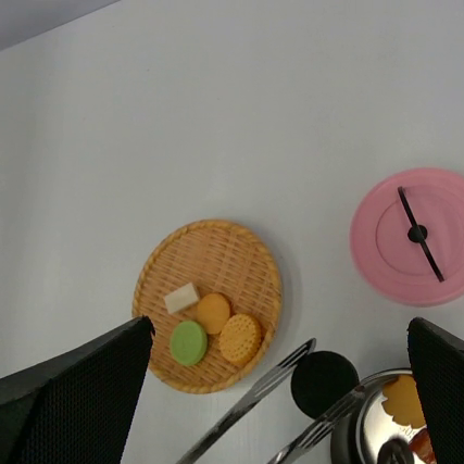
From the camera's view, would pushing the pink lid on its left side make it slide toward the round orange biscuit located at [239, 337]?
no
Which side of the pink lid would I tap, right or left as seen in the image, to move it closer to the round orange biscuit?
right
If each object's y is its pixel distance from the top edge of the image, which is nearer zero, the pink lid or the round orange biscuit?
the pink lid
